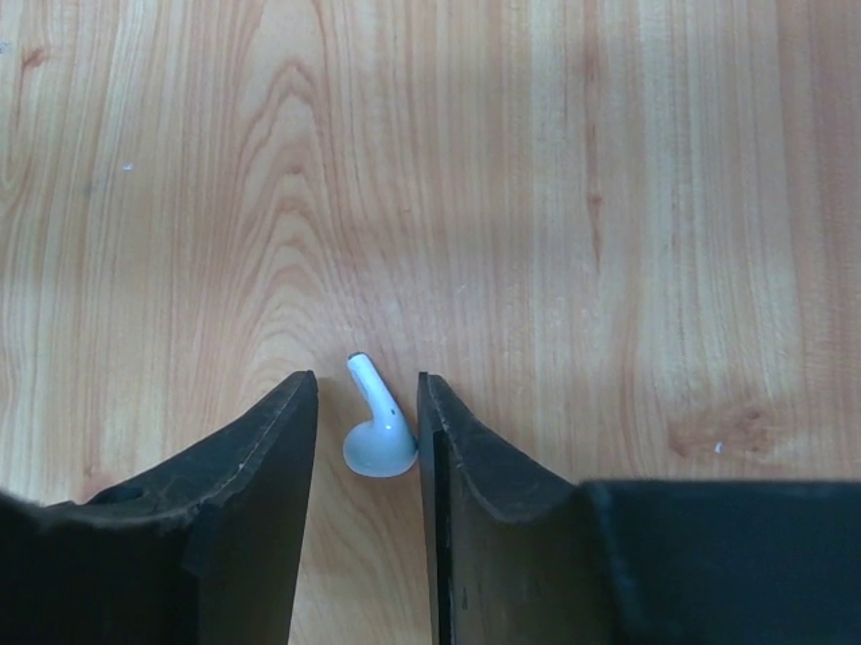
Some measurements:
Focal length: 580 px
How much left-right adjustment before the fingers are lined up with the white earbud? Answer in a sentence.

The lateral shift required before the jaws line up with the white earbud is 0.4 cm right.

